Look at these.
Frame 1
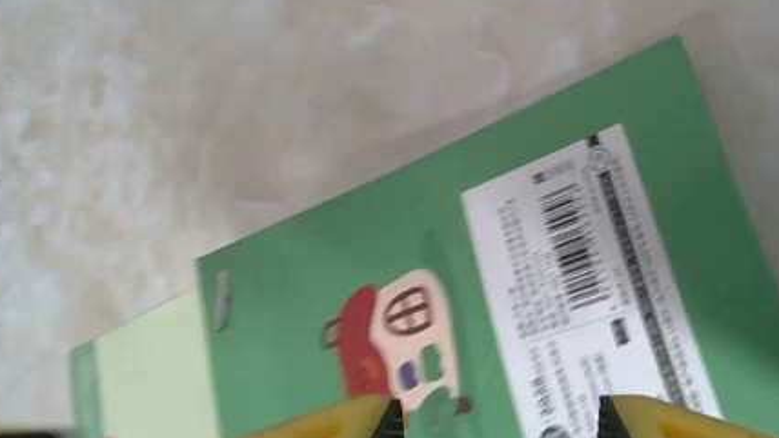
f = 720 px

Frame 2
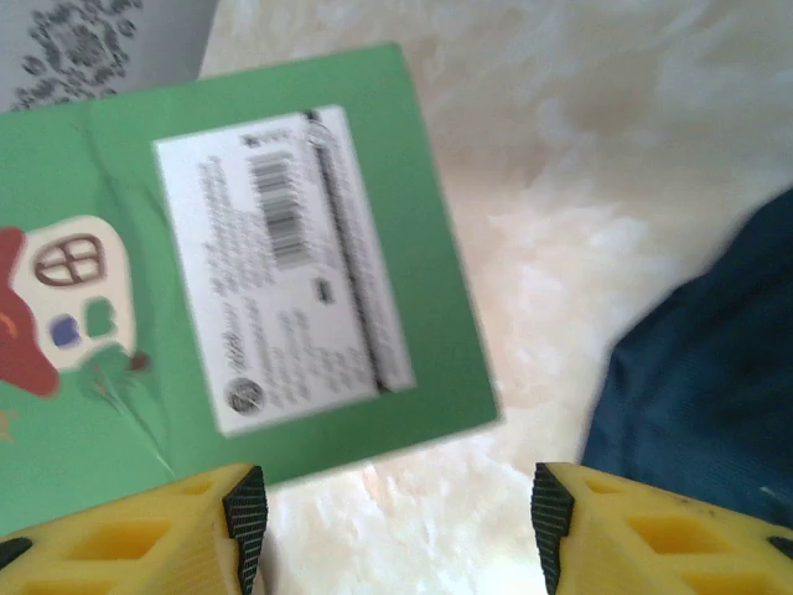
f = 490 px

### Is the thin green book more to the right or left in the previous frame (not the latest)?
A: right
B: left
A: right

